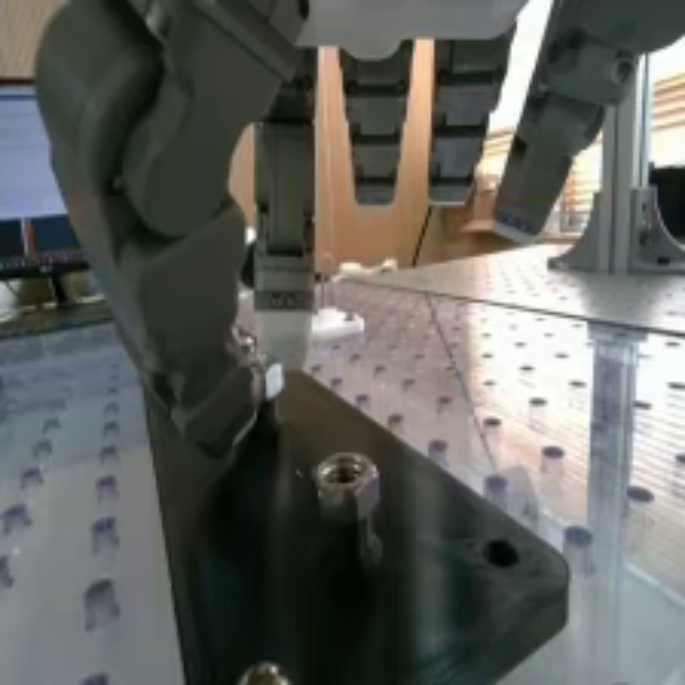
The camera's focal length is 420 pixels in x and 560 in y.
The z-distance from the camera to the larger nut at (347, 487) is 7.9 cm.
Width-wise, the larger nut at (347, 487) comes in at 1.1 cm.
